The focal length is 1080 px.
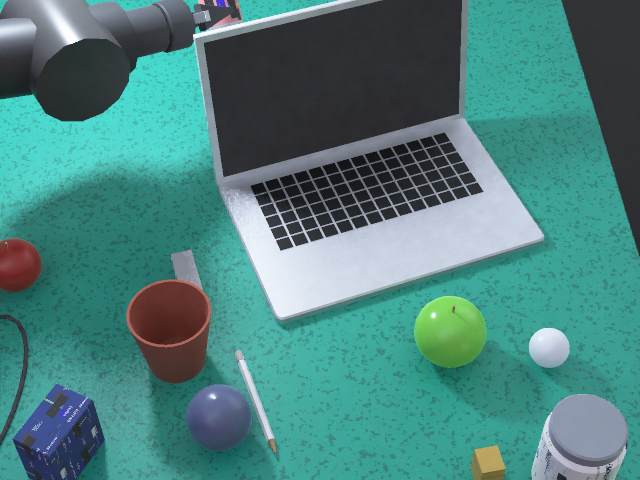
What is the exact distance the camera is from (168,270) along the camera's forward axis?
1256 mm

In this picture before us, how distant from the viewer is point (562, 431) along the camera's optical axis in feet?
3.263

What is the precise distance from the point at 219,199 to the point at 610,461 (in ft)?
1.893

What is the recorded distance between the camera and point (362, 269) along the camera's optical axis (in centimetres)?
124.1

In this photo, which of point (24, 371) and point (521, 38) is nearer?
point (24, 371)

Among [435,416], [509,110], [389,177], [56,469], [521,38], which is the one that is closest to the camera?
[56,469]

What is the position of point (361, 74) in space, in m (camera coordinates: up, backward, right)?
(0.200, -1.306, 0.050)

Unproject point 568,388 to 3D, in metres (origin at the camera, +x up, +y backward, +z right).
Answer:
(-0.158, -1.149, 0.264)

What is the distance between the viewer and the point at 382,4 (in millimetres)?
1257

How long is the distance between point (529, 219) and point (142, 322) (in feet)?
1.560

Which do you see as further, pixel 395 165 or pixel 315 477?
pixel 395 165

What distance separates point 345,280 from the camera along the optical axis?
1.231m

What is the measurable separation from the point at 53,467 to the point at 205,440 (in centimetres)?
14.6

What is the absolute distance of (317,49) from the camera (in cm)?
126.2

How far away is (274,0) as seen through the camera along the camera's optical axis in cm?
159.0

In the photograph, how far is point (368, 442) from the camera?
110.7 centimetres

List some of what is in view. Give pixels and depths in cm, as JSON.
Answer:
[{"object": "jar", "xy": [581, 441], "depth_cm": 98.8}, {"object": "block", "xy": [487, 464], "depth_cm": 104.9}]

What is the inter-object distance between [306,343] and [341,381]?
0.062 m
